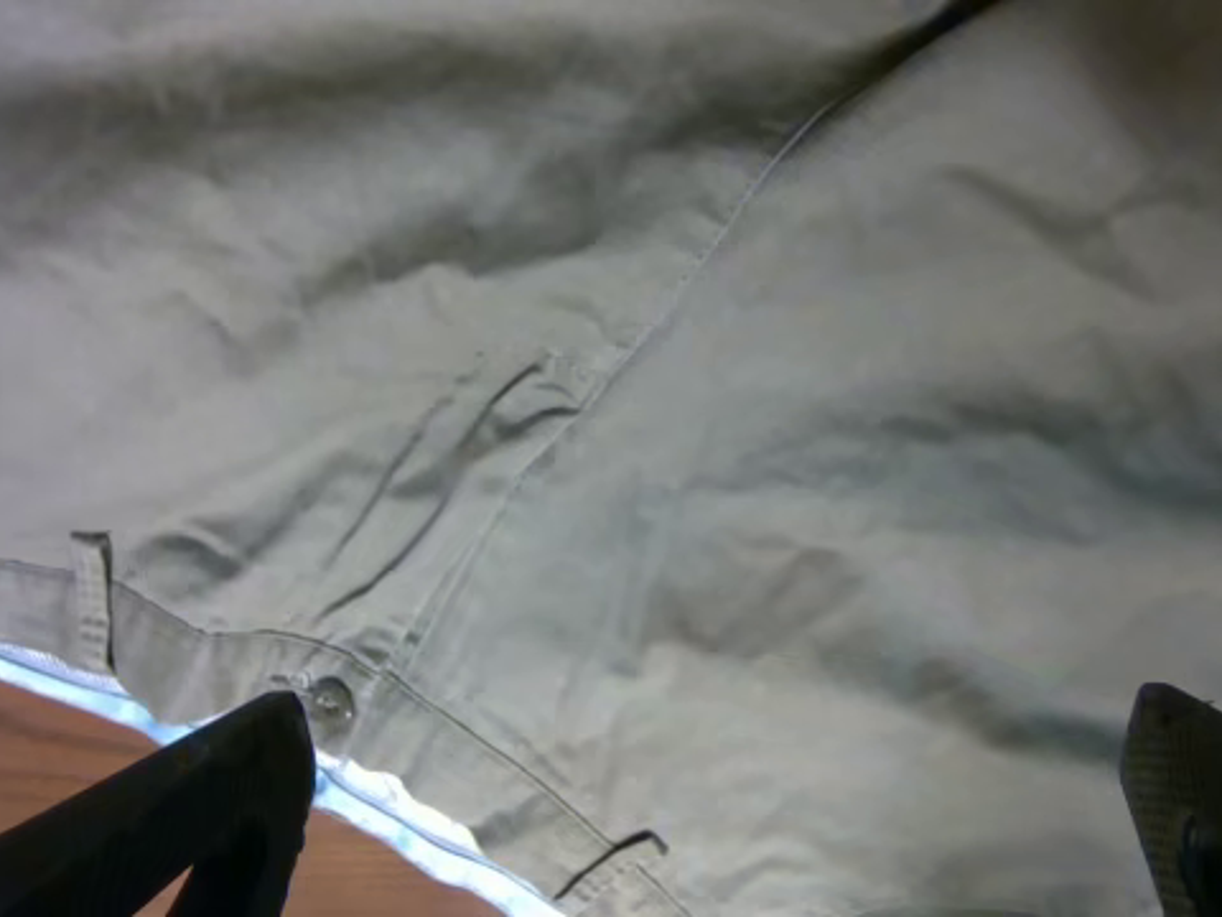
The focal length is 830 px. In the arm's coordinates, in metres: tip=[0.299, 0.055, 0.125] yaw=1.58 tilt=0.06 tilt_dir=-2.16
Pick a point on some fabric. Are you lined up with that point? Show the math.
Fabric: at (749, 390)
Spot straight below the gripper: (739, 388)
Offset right in the picture ~ 0.003 m
Offset up in the picture ~ -0.001 m
Picture right, in the arm's axes = (cos(yaw), sin(yaw)) = (cos(1.58), sin(1.58)) = (-0.009, 1.000)
Picture up, in the arm's axes = (-sin(yaw), cos(yaw)) = (-1.000, -0.009)
Move = offset right * picture right + offset up * picture up = 0.003 * (-0.009, 1.000) + (-0.001) * (-1.000, -0.009) = (0.001, 0.003) m
Goal = tip + move = (0.299, 0.055) + (0.001, 0.003) = (0.300, 0.058) m
Length of the move = sqrt(0.001**2 + 0.003**2) = 0.003 m
Lined up (within 0.02 m)? 0.003 < 0.02, so yes
